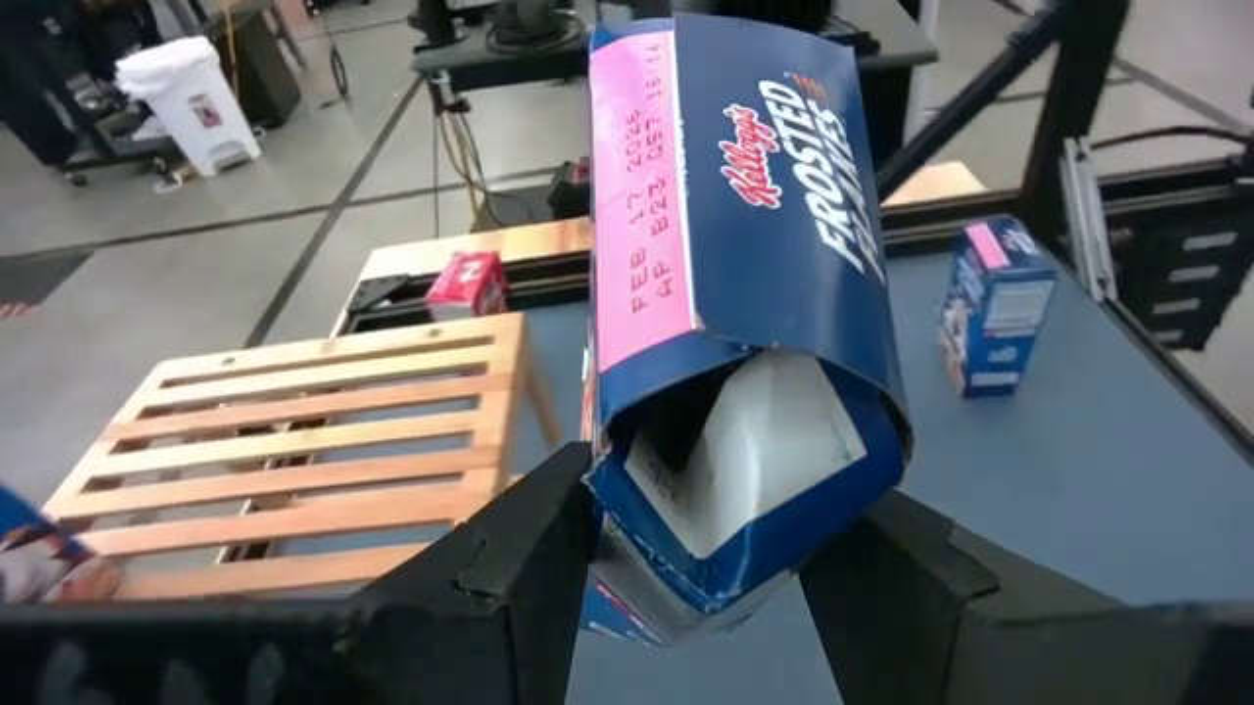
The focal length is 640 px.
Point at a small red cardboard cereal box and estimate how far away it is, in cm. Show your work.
Pixel: (467, 290)
Opposite edges: (432, 289), (504, 280)
Span in the image = sqrt((504 - 432)**2 + (289 - 280)**2) = 73 px
True span ~ 6.4 cm
Distance = focal length * true span / span in the image = 640 * 6.4 / 73 = 56.1 cm
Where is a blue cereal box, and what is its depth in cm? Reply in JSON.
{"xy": [1004, 275], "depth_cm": 42.6}
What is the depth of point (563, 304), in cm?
67.6
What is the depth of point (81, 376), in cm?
224.5
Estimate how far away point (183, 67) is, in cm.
316.4
